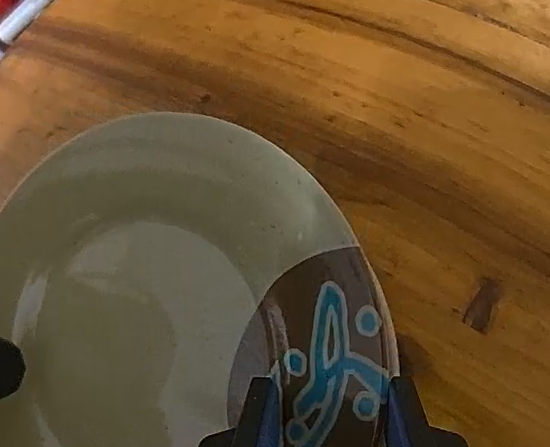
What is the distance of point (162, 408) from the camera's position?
13.8 centimetres

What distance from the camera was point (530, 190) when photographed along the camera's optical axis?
0.533 ft

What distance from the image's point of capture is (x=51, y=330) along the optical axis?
0.505 ft

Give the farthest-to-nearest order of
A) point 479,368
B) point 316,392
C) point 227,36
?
point 227,36, point 479,368, point 316,392

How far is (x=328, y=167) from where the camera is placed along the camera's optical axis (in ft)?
0.618

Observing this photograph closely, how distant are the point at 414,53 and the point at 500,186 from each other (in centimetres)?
7.4

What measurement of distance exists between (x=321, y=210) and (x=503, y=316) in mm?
75

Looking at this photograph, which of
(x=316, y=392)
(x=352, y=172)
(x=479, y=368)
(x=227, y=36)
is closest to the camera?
(x=316, y=392)

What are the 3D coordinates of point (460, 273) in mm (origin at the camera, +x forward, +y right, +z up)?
(158, 63, -16)

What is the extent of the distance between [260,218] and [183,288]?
3.3cm

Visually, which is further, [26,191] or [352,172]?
[352,172]

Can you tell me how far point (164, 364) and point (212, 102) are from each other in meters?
0.124

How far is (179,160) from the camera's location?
143 mm

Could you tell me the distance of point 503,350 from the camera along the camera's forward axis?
0.469 feet

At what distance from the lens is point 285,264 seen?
0.130 meters

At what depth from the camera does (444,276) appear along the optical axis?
159mm

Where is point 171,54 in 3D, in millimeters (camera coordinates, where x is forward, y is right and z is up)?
(243, -55, 89)

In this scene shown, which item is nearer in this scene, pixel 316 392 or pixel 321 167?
pixel 316 392

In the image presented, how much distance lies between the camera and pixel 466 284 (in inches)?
6.12

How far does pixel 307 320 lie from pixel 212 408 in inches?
1.57

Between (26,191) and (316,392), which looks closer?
(316,392)

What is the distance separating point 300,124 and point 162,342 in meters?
0.105

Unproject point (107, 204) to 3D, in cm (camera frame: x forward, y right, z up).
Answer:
(15.4, -5.4, 0.7)
